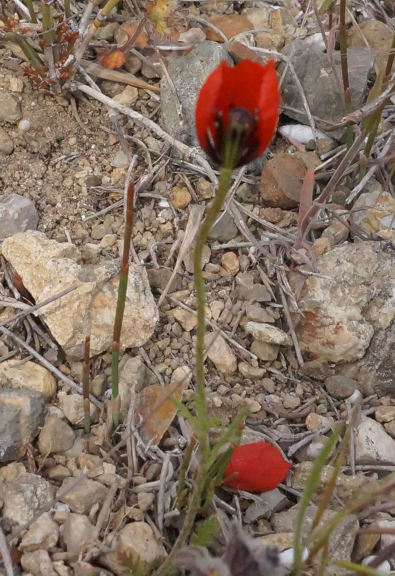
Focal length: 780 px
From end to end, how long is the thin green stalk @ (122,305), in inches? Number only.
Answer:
4
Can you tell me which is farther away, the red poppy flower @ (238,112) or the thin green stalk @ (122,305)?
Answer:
thin green stalk
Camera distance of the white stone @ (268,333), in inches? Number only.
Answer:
15
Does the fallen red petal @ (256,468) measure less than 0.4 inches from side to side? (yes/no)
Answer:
No.
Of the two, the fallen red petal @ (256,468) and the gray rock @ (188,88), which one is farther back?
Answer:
gray rock
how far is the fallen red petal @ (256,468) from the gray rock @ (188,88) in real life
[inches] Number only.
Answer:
9
